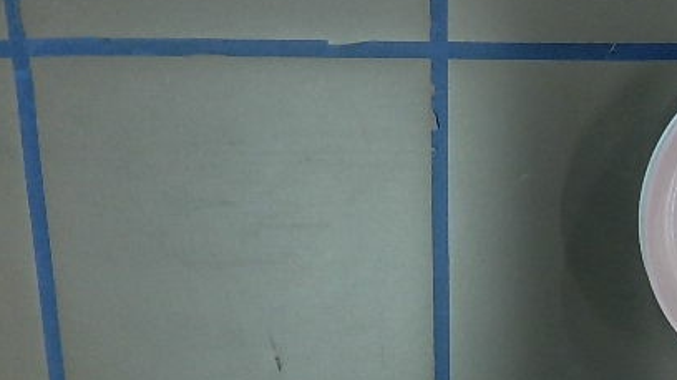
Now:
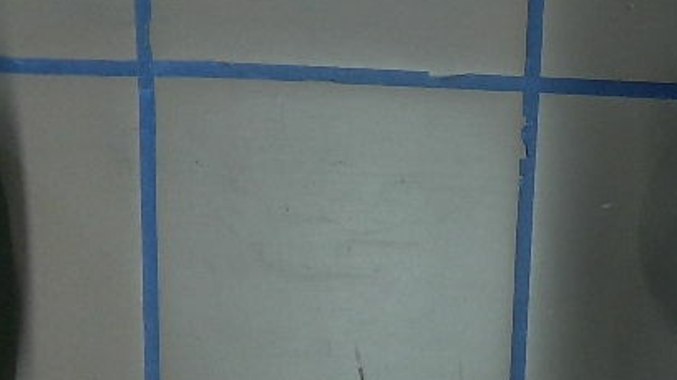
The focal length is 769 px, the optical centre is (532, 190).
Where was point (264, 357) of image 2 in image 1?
[174, 350]
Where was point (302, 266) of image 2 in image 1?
[207, 253]
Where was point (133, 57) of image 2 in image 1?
[5, 36]
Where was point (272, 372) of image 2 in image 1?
[184, 365]
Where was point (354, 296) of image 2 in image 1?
[264, 282]
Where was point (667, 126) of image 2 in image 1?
[585, 90]
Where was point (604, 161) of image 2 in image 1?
[520, 130]
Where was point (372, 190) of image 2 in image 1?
[275, 170]
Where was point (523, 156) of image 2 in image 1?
[434, 128]
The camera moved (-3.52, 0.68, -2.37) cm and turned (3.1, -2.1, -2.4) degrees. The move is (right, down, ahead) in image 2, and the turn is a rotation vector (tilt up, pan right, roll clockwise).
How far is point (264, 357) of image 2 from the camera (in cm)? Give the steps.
Same point in image 1: (174, 350)
Lens distortion: small
Without the rotation = (174, 350) rotated by (-3.1, 2.1, 2.4) degrees = (196, 376)
Shift in x = 196 - 264 = -68 px
Pixels from centre = 196 - 532 = -336 px
Depth = (focal length * move right - pixels from centre * move ahead) / shift = (769 * (-3.52) - (-336) * (-2.37)) / (-68) = (-2706.88 - 796.32) / (-68) = -3503.2 / (-68) = 51.5 cm
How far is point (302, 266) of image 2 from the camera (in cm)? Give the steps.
Same point in image 1: (207, 253)
Lens distortion: small
Without the rotation = (207, 253) rotated by (-3.1, 2.1, 2.4) degrees = (235, 281)
Shift in x = 235 - 302 = -67 px
Pixels from centre = 235 - 532 = -297 px
Depth = (focal length * move right - pixels from centre * move ahead) / shift = (769 * (-3.52) - (-297) * (-2.37)) / (-67) = (-2706.88 - 703.89) / (-67) = -3410.77 / (-67) = 50.9 cm
